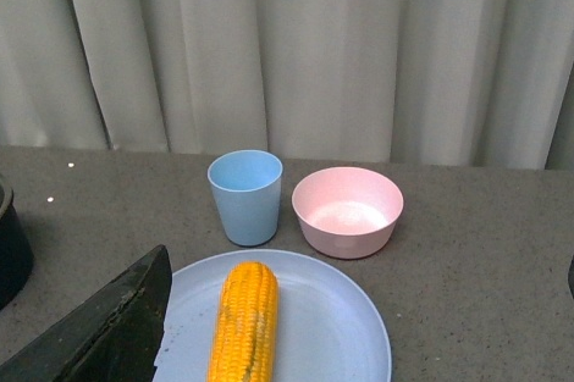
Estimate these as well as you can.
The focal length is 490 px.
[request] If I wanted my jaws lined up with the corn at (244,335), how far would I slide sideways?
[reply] 6.6 cm left
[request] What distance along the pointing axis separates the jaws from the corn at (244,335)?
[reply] ~17.0 cm
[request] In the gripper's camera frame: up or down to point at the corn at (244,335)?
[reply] Down
